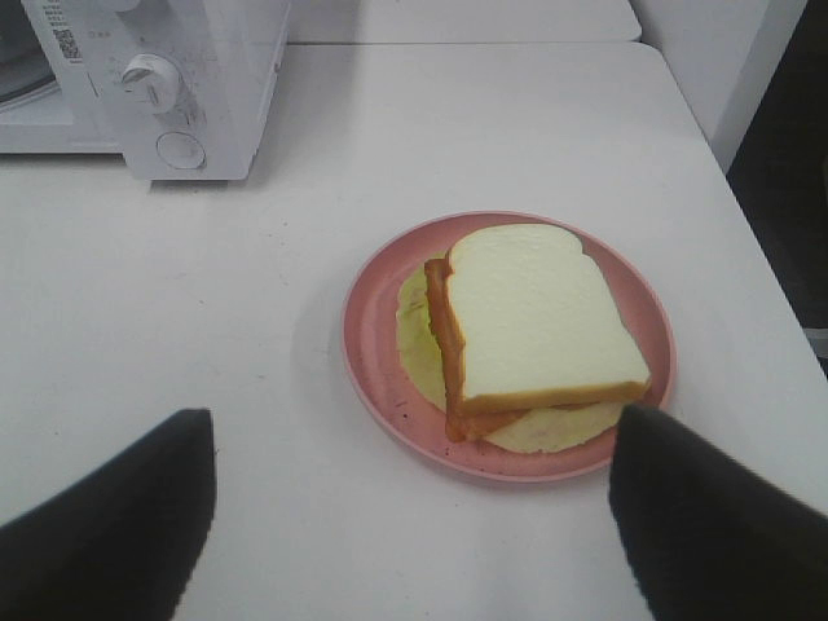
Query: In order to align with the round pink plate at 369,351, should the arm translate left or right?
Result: left
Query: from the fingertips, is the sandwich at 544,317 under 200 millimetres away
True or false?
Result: False.
